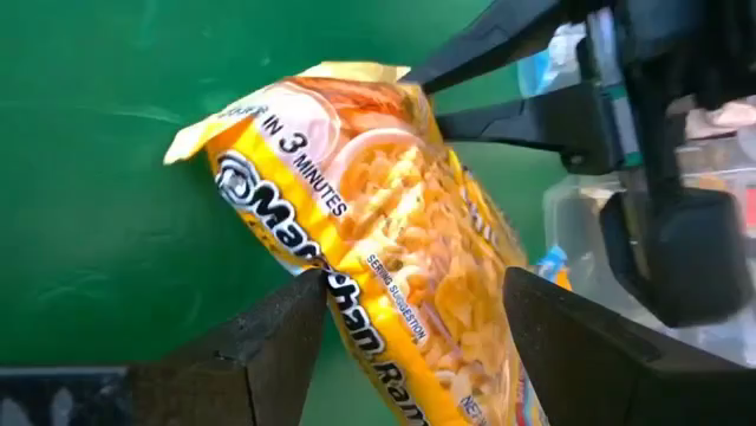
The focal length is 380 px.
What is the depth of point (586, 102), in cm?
12.4
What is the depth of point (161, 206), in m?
0.093
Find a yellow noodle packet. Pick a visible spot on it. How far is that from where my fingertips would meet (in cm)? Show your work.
Where the fingertips would meet: pixel (416, 283), depth: about 11.0 cm
Yellow noodle packet: pixel (347, 187), depth: about 9.9 cm
Ahead = object depth - fingertip depth = 9.9 - 11.0 = -1.1 cm
Right of the fingertips: about -1.9 cm
Down from the fingertips: about -2.7 cm
Distance = sqrt(ahead^2 + right^2 + down^2) = sqrt((-1.1)^2 + (-1.9)^2 + (-2.7)^2) = 3.5 cm
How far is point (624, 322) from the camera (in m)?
0.072
